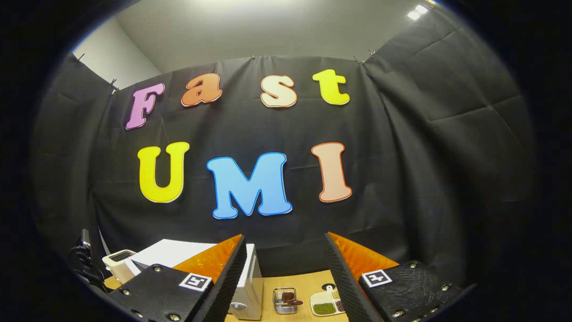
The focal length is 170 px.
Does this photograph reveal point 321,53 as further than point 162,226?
Yes

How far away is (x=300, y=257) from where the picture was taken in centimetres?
65.4

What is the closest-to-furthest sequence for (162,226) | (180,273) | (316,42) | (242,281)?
1. (180,273)
2. (242,281)
3. (162,226)
4. (316,42)

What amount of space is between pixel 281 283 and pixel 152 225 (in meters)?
0.69

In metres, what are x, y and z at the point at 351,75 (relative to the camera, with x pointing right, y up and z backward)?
(0.433, 0.639, -0.921)

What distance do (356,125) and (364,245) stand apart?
70.7 centimetres

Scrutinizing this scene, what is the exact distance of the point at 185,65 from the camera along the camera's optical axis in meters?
1.71

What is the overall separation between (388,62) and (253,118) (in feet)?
2.89

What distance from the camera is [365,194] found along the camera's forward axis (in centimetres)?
76.6

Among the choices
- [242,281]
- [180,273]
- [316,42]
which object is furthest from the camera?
[316,42]

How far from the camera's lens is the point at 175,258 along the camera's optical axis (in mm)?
378

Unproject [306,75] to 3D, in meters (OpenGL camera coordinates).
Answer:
(0.126, 0.578, -0.893)

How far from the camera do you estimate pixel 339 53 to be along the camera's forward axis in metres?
1.83

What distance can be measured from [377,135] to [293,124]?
0.46m

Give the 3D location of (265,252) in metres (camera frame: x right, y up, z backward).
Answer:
(-0.089, -0.461, -0.650)

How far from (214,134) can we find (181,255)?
61.0cm

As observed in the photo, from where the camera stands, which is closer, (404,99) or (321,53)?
(404,99)

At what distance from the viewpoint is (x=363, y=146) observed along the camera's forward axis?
820 millimetres

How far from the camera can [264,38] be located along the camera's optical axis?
157.0 cm

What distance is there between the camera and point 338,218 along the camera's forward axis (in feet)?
2.40

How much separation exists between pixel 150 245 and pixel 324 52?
110.56 inches

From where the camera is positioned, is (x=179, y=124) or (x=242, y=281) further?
(x=179, y=124)

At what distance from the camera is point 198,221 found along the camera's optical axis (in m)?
0.65
